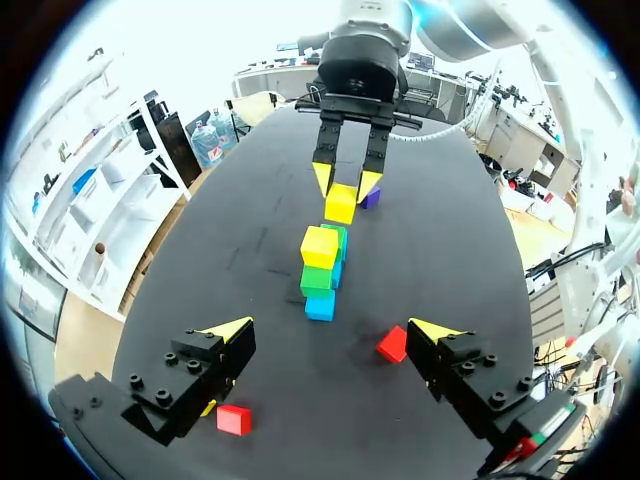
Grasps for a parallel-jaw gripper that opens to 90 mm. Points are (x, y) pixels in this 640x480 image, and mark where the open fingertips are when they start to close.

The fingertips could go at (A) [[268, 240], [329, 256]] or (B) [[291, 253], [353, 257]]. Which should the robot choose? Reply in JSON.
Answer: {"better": "B", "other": "finger_hits_object"}

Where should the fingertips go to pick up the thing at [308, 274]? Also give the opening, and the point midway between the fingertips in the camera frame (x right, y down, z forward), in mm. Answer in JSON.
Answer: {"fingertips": [[289, 269], [351, 265]], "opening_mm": 65, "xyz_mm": [-9, 23, 219]}

